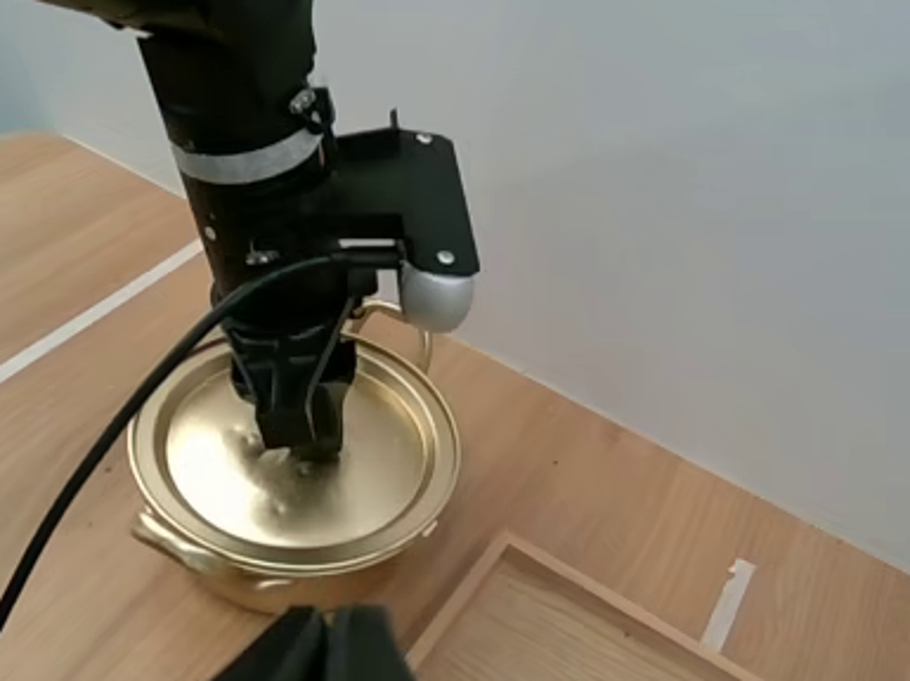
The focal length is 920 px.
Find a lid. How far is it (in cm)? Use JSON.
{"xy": [277, 514], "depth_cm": 44.0}
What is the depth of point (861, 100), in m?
0.435
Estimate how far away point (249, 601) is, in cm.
46.3
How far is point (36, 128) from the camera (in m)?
0.781
